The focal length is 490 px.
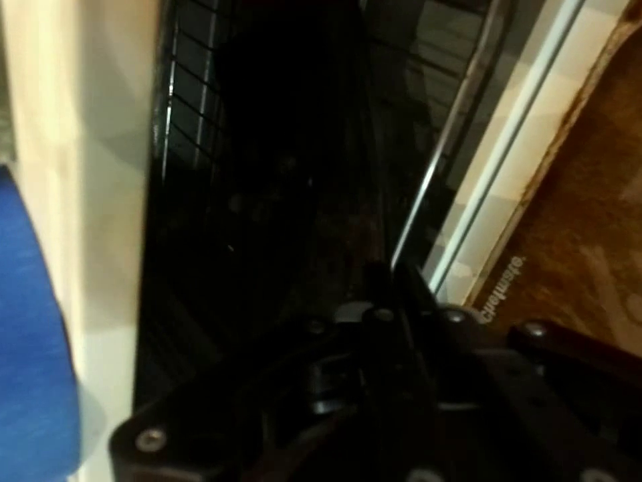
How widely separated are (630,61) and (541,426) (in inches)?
6.74

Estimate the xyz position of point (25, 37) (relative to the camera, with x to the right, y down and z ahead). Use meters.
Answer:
(-0.056, -0.038, 0.090)

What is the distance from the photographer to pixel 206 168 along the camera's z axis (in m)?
0.341

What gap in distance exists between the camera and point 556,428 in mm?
81

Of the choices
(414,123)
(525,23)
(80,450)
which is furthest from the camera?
(414,123)

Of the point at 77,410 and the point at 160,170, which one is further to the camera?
the point at 160,170

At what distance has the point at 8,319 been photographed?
0.108 meters

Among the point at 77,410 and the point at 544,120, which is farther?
the point at 544,120

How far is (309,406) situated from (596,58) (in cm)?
15.6

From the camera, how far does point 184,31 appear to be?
1.033ft

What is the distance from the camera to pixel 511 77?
19.8 centimetres

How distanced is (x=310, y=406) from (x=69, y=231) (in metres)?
0.070

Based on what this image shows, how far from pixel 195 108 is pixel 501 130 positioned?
206mm

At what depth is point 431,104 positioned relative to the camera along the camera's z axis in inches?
9.24

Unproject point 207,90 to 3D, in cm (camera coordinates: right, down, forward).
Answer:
(-7.4, -9.8, 31.5)

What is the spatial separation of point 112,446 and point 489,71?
7.75 inches

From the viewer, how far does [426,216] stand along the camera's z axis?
9.37 inches

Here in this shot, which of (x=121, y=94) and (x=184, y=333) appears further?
(x=184, y=333)

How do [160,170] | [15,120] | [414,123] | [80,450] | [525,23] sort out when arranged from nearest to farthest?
[15,120]
[80,450]
[525,23]
[414,123]
[160,170]

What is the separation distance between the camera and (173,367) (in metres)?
0.299

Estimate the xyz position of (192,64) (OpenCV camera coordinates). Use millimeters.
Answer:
(-84, -115, 318)

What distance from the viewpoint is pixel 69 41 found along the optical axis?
0.252ft

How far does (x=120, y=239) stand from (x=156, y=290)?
0.267m
